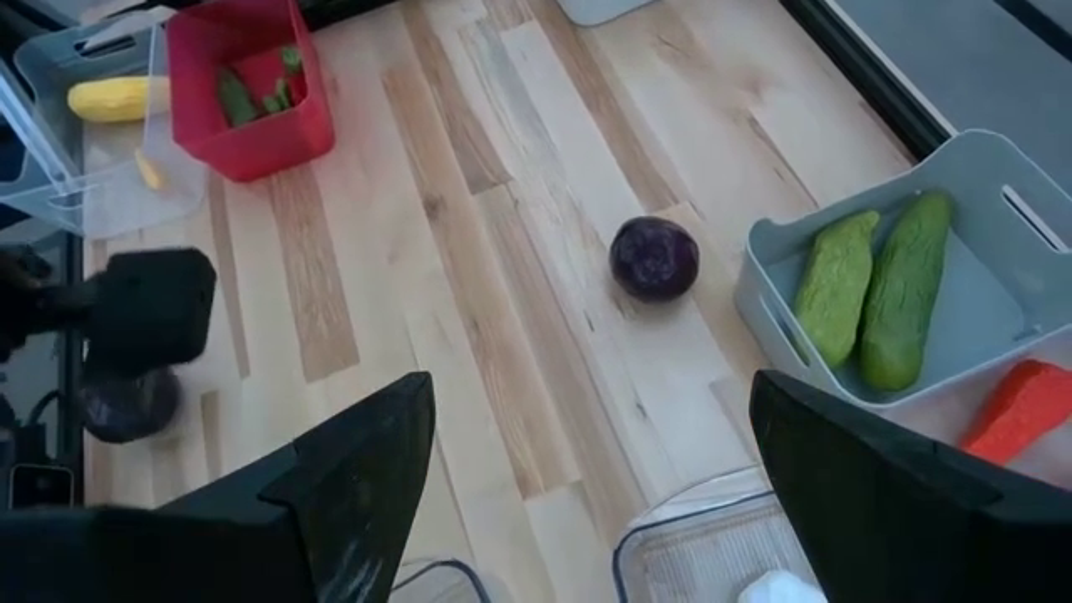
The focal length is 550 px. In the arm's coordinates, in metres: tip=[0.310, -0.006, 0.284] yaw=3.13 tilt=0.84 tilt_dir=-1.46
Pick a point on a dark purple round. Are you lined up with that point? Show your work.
Dark purple round: at (654, 248)
Where the gripper would land if lowered straight down: (620, 526)
Error right in the picture ≈ 0.035 m
Error up in the picture ≈ 0.177 m
Picture right, in the arm's axes = (cos(yaw), sin(yaw)) = (cos(3.13), sin(3.13)) = (-1.000, 0.012)
Picture up, in the arm's axes = (-sin(yaw), cos(yaw)) = (-0.012, -1.000)
Move = error right × picture right + error up × picture up = 0.035 × (-1.000, 0.012) + 0.177 × (-0.012, -1.000) = (-0.037, -0.177) m
Target = tip + move = (0.310, -0.006) + (-0.037, -0.177) = (0.273, -0.183) m
Length of the move = √((-0.037)² + (-0.177)²) = 0.181 m
Lined up (within 0.02 m)? 0.181 ≥ 0.02, so no
